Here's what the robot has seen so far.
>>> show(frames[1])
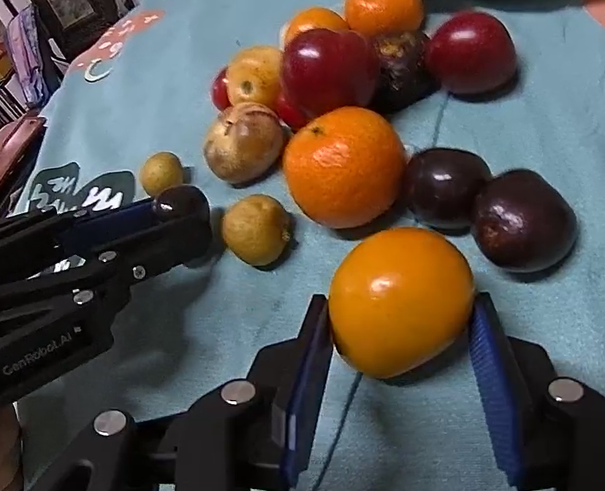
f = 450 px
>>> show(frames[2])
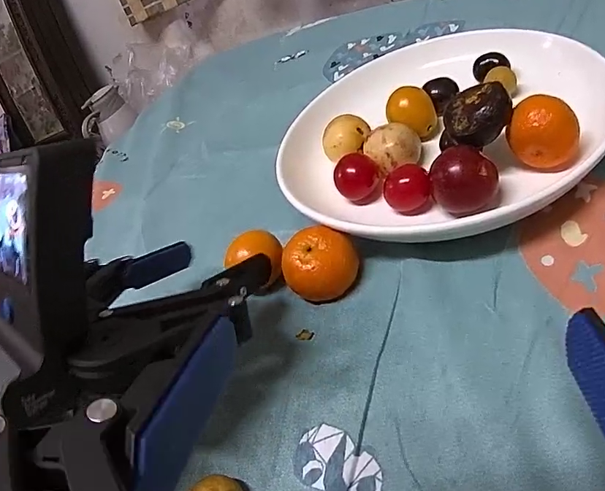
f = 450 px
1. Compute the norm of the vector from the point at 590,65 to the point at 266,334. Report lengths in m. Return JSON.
{"result_m": 0.296}
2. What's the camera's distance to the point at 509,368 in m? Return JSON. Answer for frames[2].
{"result_m": 0.182}
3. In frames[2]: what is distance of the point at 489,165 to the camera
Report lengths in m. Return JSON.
{"result_m": 0.231}
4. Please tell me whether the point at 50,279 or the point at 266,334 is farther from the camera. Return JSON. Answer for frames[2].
{"result": "point at 266,334"}
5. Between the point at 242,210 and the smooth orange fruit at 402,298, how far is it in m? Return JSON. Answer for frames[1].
{"result_m": 0.093}
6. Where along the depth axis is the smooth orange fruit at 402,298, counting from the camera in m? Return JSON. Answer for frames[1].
{"result_m": 0.103}
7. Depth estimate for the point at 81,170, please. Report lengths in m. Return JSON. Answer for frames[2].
{"result_m": 0.164}
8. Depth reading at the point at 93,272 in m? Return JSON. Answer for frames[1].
{"result_m": 0.141}
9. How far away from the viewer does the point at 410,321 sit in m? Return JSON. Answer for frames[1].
{"result_m": 0.102}
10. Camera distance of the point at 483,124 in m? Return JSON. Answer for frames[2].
{"result_m": 0.233}
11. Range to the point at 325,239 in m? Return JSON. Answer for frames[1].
{"result_m": 0.178}
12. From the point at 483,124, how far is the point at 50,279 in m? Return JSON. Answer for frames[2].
{"result_m": 0.232}
